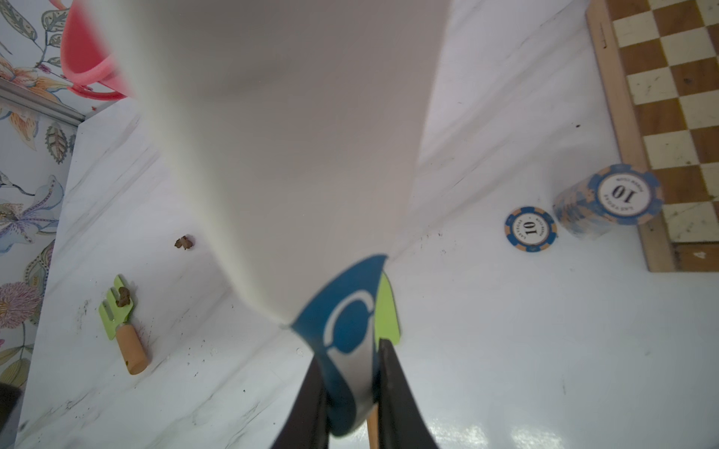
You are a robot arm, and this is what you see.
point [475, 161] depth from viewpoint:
269 millimeters
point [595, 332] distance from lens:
206 millimeters
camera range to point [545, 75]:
260 millimeters
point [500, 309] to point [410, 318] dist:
84 millimeters
